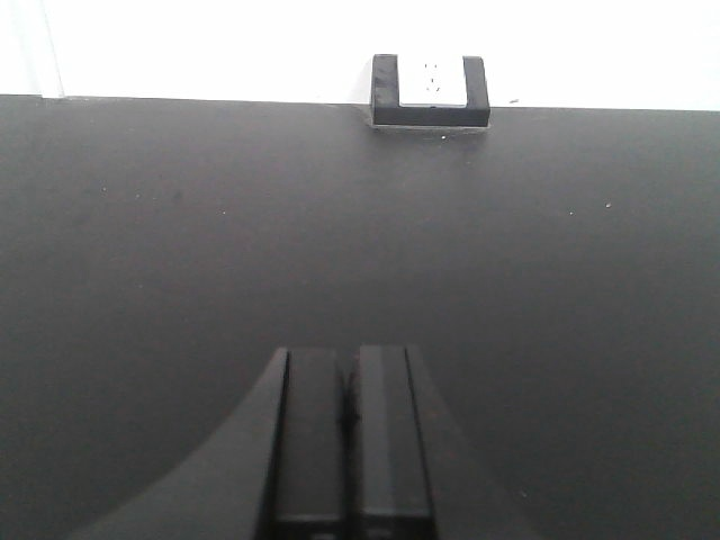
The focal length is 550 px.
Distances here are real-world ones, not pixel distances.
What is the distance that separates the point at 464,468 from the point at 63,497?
0.233m

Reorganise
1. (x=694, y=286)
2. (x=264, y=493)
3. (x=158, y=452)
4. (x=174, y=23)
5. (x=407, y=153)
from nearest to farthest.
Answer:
(x=264, y=493) < (x=158, y=452) < (x=694, y=286) < (x=407, y=153) < (x=174, y=23)

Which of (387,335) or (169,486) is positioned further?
(387,335)

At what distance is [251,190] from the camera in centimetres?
53.5

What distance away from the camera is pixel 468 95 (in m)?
0.717

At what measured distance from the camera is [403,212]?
50.8 centimetres

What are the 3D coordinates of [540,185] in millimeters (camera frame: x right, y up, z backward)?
(199, 61, -569)

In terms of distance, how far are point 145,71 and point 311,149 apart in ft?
0.974

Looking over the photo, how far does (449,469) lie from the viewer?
81 millimetres

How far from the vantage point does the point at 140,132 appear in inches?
25.92

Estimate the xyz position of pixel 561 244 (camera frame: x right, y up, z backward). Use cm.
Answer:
(18.0, 0.0, -46.4)

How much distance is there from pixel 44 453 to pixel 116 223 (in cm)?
23.9

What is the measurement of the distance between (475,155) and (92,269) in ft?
1.379

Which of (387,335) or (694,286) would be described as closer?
(387,335)

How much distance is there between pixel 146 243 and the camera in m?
0.443

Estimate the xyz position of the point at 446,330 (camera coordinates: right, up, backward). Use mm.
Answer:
(65, -56, -361)

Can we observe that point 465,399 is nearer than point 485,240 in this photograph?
Yes

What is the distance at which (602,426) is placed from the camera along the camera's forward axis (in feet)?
0.962

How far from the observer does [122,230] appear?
459mm

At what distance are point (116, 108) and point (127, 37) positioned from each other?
0.100 meters

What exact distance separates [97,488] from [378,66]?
2.028ft

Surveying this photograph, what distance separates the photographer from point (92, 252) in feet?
1.401

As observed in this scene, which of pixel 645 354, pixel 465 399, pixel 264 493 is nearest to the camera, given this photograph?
pixel 264 493
